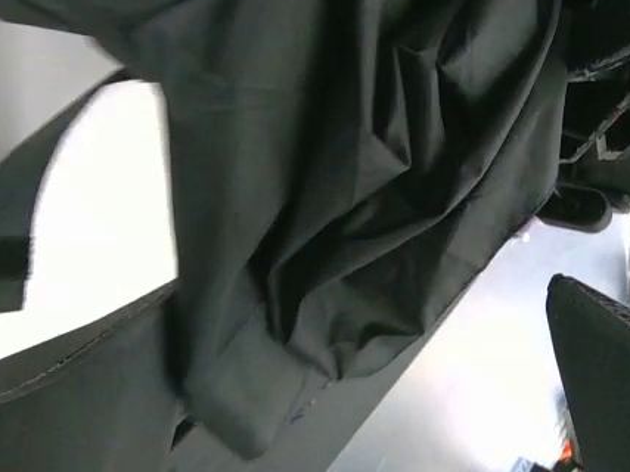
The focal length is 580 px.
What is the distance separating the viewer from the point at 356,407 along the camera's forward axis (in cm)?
45.5

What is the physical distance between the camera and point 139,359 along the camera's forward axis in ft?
0.348

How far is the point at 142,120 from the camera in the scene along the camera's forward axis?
287 mm

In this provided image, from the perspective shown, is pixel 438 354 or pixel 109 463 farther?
pixel 438 354

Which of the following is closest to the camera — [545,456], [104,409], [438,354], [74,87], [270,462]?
[104,409]

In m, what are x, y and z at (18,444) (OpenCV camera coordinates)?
(-0.035, 0.025, 0.072)

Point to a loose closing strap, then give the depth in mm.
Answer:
(8, 213), 259 mm

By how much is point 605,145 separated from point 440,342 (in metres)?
0.353

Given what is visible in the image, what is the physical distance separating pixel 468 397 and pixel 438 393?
0.200ft

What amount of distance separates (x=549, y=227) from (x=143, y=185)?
1.595 ft

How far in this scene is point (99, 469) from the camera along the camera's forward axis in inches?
3.68

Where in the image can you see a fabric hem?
(235, 391)

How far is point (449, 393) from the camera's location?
0.555 metres

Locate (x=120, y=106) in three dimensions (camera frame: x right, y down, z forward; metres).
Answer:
(-0.090, -0.060, 0.279)

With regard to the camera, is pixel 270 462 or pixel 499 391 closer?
pixel 270 462

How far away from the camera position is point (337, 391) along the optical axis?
1.421 feet

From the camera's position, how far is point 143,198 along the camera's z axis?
29.8 cm

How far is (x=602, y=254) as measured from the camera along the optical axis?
0.772 meters

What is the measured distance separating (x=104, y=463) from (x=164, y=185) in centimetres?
22.2
